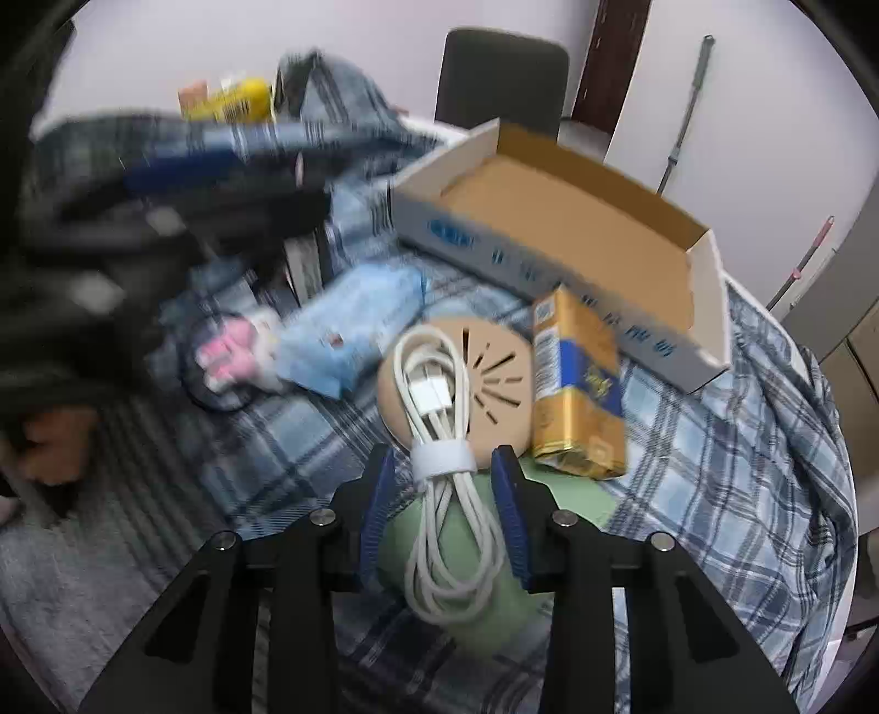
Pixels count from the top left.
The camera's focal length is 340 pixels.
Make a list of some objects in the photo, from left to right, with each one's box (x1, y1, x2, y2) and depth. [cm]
1. pink white plush toy: [195, 307, 284, 394]; 14.3 cm
2. light blue packet: [275, 264, 425, 399]; 13.8 cm
3. beige round coaster: [377, 317, 533, 469]; 16.2 cm
4. green cloth: [379, 458, 616, 656]; 10.8 cm
5. white cardboard box: [391, 120, 731, 392]; 23.6 cm
6. yellow package: [532, 287, 626, 479]; 12.6 cm

